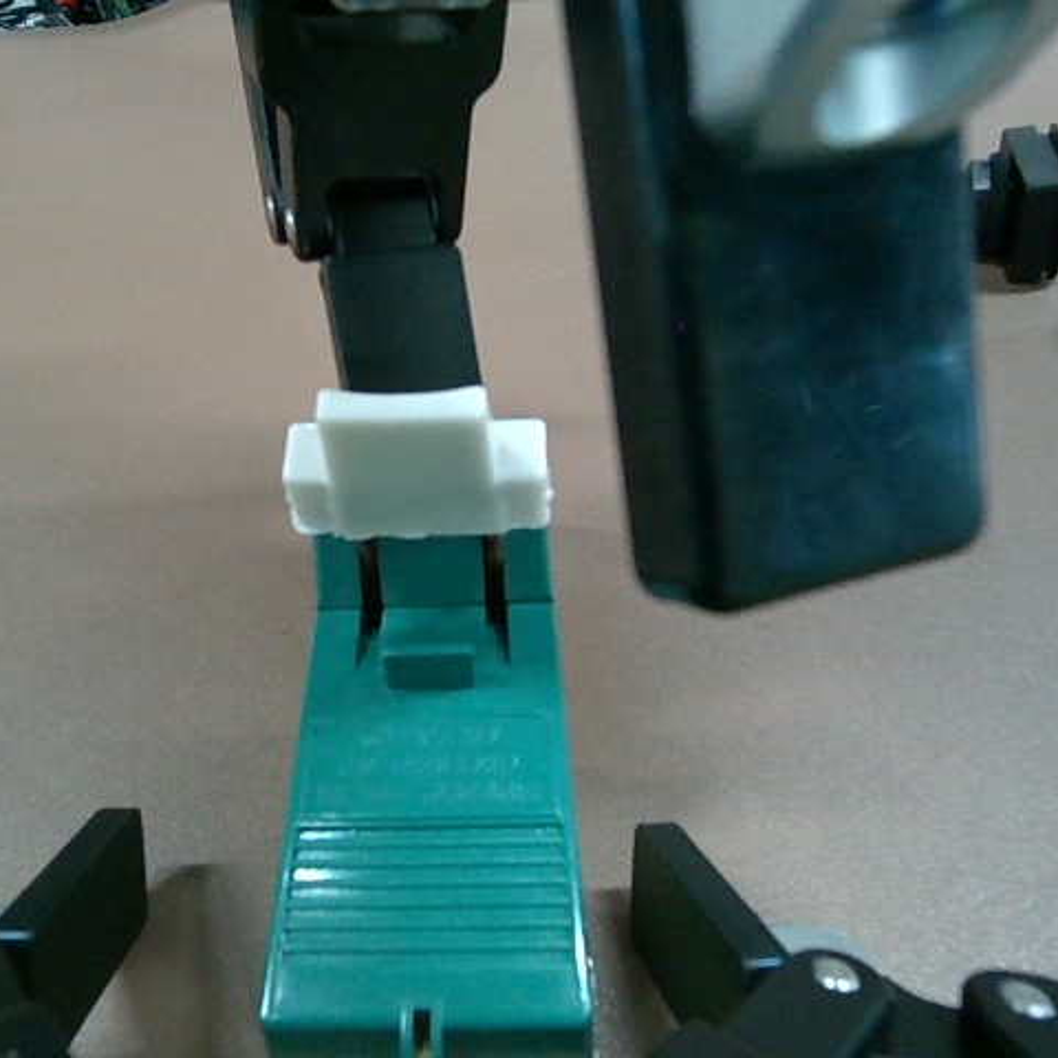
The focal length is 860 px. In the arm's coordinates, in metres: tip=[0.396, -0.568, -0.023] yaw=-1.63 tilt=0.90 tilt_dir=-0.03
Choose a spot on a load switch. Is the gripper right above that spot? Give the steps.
Load switch: pixel (422, 862)
Going straight down, the gripper lands at: (394, 861)
Offset right in the picture ≈ 0.009 m
Offset up in the picture ≈ -0.020 m
Picture right, in the arm's axes = (cos(yaw), sin(yaw)) = (cos(-1.63), sin(-1.63)) = (-0.059, -0.998)
Picture up, in the arm's axes = (-sin(yaw), cos(yaw)) = (0.998, -0.059)
Move = offset right * picture right + offset up * picture up = 0.009 * (-0.059, -0.998) + (-0.020) * (0.998, -0.059) = (-0.020, -0.008) m
Goal = tip + move = (0.396, -0.568) + (-0.020, -0.008) = (0.376, -0.576) m
Length of the move = sqrt((-0.020)^2 + (-0.008)^2) = 0.022 m
Lined up (within 0.02 m)? 0.022 >= 0.02, so no
